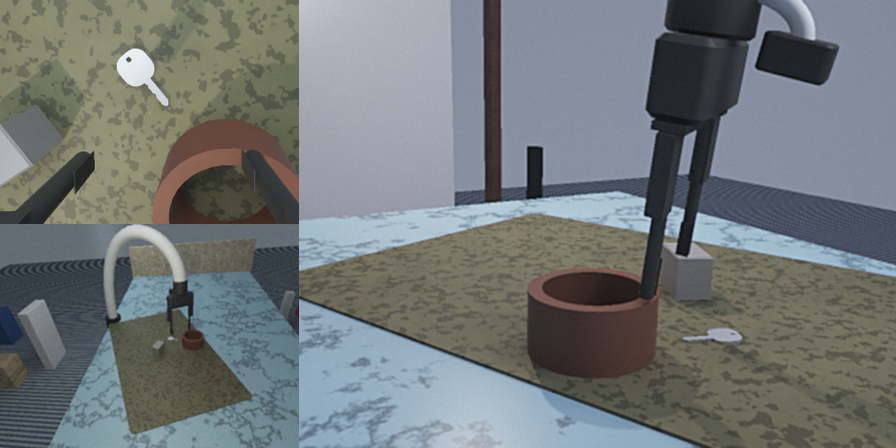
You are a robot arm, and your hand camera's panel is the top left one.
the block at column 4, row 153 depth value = 19.9 cm
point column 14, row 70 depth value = 22.7 cm
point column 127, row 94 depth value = 21.5 cm
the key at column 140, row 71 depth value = 20.5 cm
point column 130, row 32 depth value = 20.0 cm
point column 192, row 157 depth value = 16.9 cm
